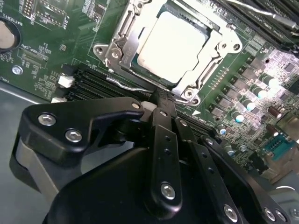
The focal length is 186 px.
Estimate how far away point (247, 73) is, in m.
0.153
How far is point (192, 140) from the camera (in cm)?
10.9
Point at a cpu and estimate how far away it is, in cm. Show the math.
Location: (174, 44)
Endpoints: (154, 74), (187, 22)
Size in the image = sqrt((187 - 154)**2 + (74 - 22)**2) = 62 px
Physical size ~ 4.4 cm
Distance from the camera = focal length * physical size / size in the image = 186 * 4.4 / 62 = 13.2 cm
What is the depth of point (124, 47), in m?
0.138
